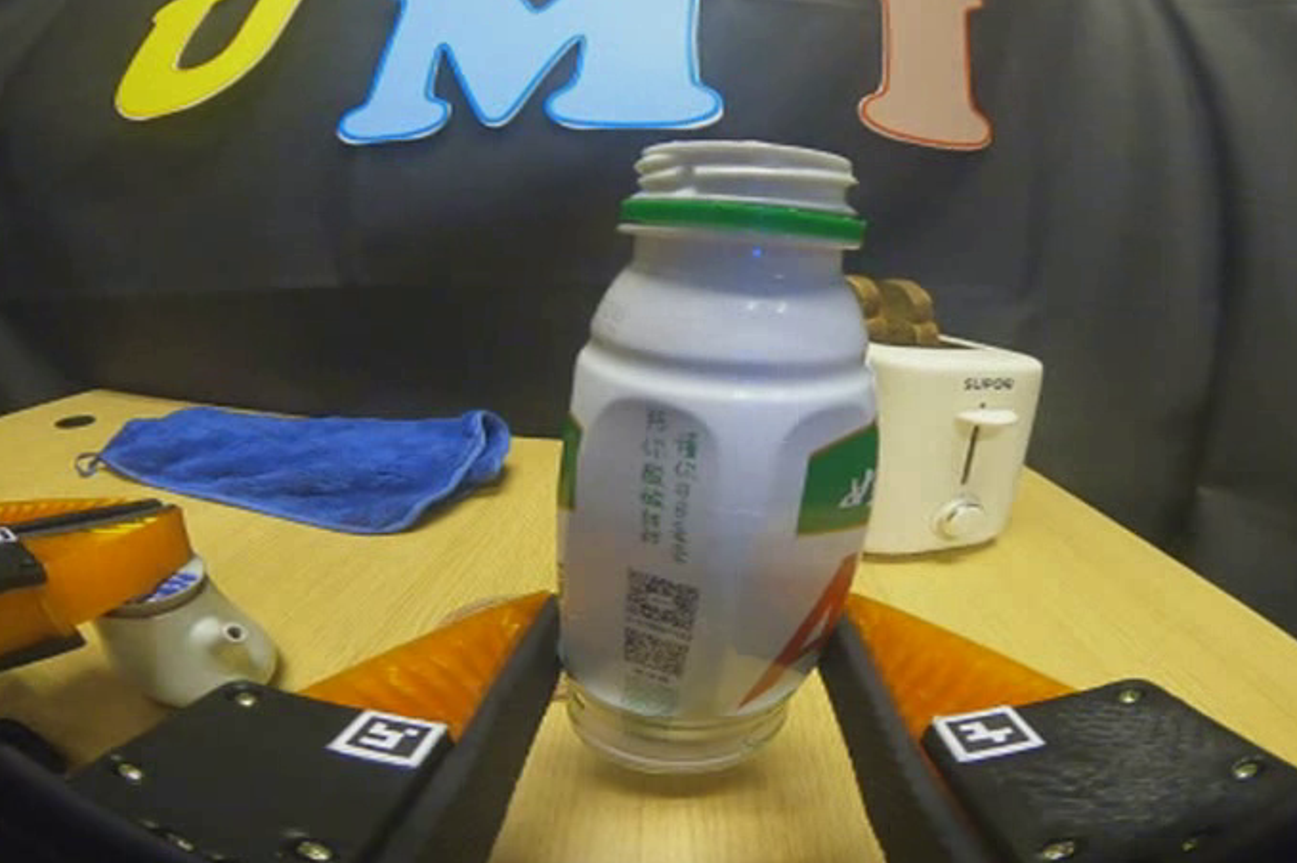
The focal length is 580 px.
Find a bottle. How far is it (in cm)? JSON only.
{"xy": [717, 438], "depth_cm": 8.7}
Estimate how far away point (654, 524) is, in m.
0.095
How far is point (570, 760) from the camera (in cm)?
16.7
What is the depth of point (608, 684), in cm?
11.5
